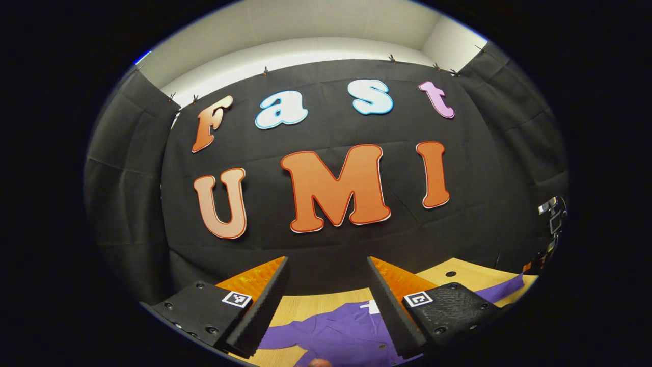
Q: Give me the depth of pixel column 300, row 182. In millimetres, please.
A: Roughly 582 millimetres
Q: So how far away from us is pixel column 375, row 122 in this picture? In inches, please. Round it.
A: Roughly 23 inches
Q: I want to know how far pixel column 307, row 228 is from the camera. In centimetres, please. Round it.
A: Roughly 59 centimetres
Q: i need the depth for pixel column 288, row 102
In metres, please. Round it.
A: Roughly 0.65 metres
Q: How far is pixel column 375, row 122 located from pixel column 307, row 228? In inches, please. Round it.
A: Roughly 21 inches
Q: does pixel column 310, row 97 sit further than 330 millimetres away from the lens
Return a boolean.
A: True
